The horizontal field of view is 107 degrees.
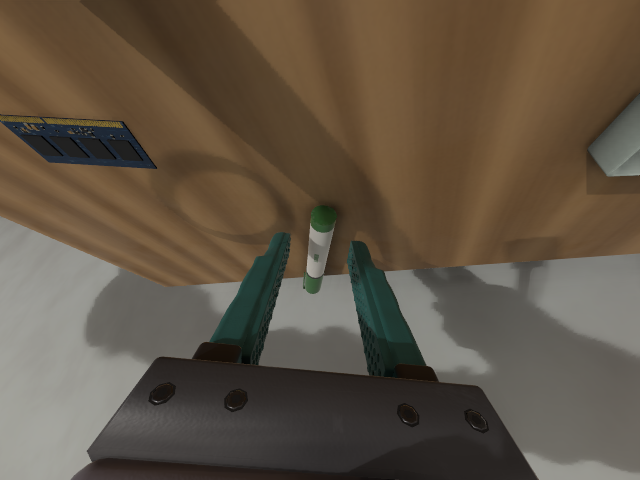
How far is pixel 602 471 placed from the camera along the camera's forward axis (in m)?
0.204

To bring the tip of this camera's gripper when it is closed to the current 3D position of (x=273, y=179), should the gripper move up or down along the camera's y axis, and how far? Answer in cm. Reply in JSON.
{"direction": "up", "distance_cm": 4.2}

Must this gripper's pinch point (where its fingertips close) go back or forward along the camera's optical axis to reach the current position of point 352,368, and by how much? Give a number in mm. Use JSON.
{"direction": "forward", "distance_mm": 141}

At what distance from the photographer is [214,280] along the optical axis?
30.4 cm

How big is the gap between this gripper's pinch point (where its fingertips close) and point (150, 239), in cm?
16.7

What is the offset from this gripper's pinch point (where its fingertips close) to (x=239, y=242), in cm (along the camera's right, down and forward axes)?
(-7.2, -0.3, 4.7)

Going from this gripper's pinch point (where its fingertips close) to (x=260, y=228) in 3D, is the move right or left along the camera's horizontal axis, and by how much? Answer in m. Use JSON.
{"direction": "left", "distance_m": 0.048}

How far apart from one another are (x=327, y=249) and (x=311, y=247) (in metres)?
0.013

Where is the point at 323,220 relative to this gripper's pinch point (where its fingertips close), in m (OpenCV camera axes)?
(0.003, -0.018, -0.012)

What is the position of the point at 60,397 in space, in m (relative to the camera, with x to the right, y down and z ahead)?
(-0.484, 0.294, 0.447)

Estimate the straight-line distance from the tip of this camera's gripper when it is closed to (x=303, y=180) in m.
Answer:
0.048

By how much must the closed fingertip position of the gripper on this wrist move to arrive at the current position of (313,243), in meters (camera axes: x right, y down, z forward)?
(-0.004, -0.003, 0.008)

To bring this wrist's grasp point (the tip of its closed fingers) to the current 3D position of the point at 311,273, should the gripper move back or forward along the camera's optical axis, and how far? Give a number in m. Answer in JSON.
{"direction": "forward", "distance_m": 0.053}

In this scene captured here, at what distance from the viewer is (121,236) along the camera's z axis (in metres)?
0.222

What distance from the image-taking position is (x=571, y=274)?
0.929ft

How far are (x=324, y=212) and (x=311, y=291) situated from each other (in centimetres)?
12.4

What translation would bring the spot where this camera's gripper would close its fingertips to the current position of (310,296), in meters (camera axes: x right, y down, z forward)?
(-0.015, 0.085, 0.214)

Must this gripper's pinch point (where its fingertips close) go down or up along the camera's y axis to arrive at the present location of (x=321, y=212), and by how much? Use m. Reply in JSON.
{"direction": "up", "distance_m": 0.024}

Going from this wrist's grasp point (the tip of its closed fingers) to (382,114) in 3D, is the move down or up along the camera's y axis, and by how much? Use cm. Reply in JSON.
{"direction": "up", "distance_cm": 6.1}
